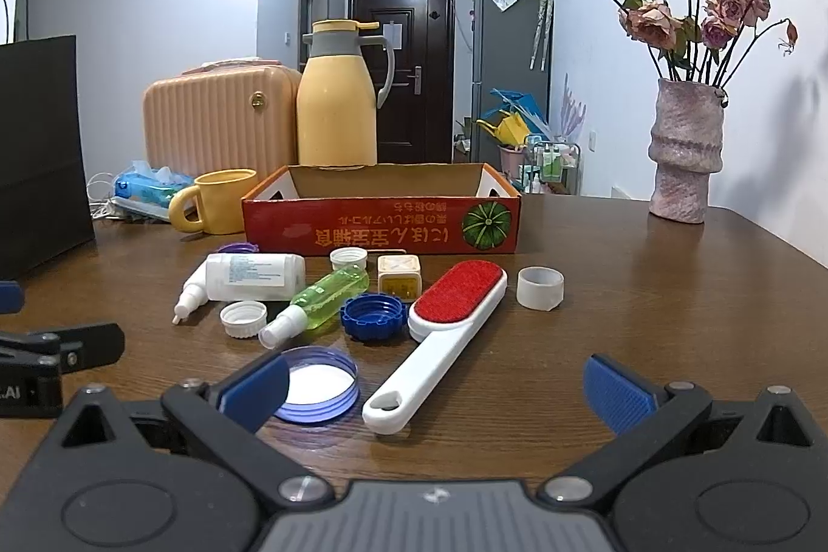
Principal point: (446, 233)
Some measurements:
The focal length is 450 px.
[request] x, y, z in centimetres of the white bottle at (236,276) relative to the camera (x forward, y left, z up)?
[reply] (36.9, 17.7, -2.3)
